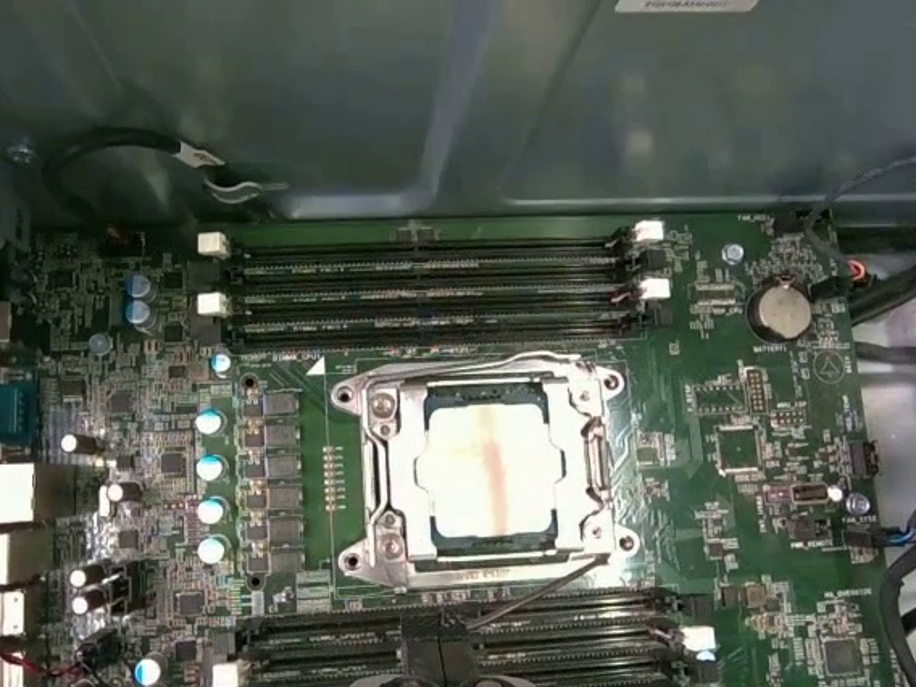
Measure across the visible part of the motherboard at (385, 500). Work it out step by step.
Physical size ≈ 28.1 cm
Opposite edges: (66, 506), (872, 491)
Size in the image = √((872 − 66)² + (506 − 491)²) = 806 px
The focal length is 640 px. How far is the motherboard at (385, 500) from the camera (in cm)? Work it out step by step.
Depth = focal length × physical size ÷ size in the image = 640 × 28.1 ÷ 806 = 22.3 cm
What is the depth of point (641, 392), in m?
0.23
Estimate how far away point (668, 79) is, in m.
0.16
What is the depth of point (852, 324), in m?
0.25
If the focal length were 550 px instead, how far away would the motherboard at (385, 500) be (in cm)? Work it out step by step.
Depth = focal length × physical size ÷ size in the image = 550 × 28.1 ÷ 806 = 19.2 cm
